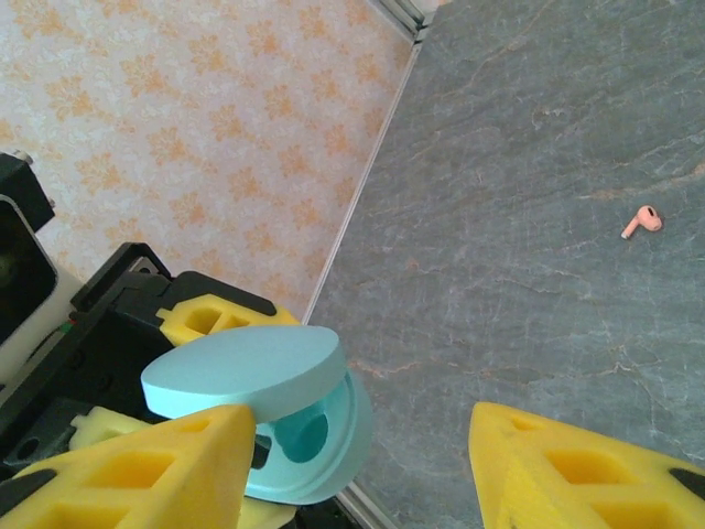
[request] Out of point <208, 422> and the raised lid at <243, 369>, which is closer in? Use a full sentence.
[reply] The nearer to the camera, of point <208, 422> and the raised lid at <243, 369>, is point <208, 422>.
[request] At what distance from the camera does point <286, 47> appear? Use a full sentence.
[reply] Seen from the camera, point <286, 47> lies at a depth of 68.2 cm.
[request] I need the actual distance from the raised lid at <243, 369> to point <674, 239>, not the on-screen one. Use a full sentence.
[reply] The Euclidean distance from the raised lid at <243, 369> to point <674, 239> measures 38.8 cm.
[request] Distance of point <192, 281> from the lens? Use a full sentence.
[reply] From the look of it, point <192, 281> is 15.9 cm from the camera.
